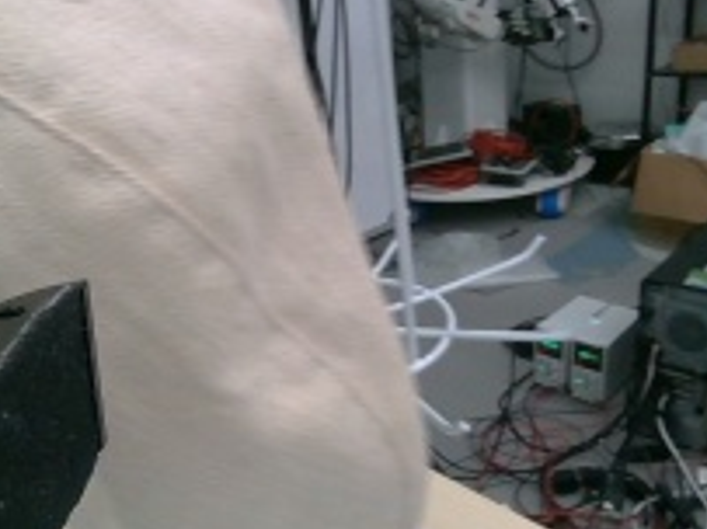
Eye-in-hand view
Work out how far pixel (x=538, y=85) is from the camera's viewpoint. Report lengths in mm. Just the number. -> 3450
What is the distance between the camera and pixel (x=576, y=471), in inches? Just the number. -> 59.5
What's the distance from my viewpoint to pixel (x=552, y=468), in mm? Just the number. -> 1529
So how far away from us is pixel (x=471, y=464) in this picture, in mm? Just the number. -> 1590
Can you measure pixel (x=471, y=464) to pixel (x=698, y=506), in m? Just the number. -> 0.432
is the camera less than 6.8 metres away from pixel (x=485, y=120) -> yes
